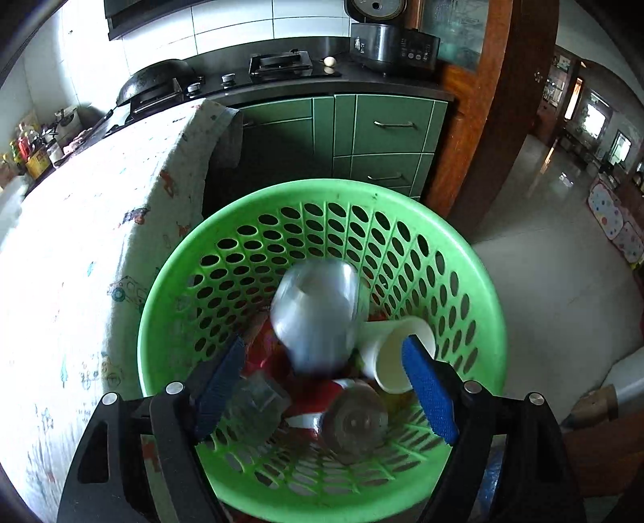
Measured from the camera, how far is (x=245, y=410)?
0.175 meters

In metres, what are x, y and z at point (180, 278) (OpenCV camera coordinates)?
(-0.115, 0.004, 0.179)

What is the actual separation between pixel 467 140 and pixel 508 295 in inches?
32.53

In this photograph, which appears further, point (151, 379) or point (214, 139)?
point (214, 139)

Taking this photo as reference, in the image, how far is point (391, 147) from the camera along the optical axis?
2.309 feet

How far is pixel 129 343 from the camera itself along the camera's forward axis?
0.137 meters

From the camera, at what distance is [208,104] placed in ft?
1.343

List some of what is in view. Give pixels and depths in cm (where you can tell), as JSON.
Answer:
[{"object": "white paper cup", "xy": [387, 358], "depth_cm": 19.7}, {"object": "egg", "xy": [329, 61], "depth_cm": 59.6}, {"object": "green basket", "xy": [475, 290], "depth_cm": 16.8}, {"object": "gas hob", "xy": [282, 64], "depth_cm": 58.4}, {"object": "can", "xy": [316, 314]}]

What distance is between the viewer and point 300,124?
0.583 m

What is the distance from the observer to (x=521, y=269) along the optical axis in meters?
1.093

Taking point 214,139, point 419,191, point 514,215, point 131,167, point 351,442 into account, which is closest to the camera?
point 351,442

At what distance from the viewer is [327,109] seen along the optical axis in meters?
0.561

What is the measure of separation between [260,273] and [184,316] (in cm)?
10.5

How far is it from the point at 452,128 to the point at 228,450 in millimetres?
969

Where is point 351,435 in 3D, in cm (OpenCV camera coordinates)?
(2.3, 12.4, 16.0)

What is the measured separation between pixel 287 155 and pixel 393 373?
64.9 cm

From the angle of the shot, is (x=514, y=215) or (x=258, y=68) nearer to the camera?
(x=258, y=68)

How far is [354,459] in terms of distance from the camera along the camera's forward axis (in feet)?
0.497
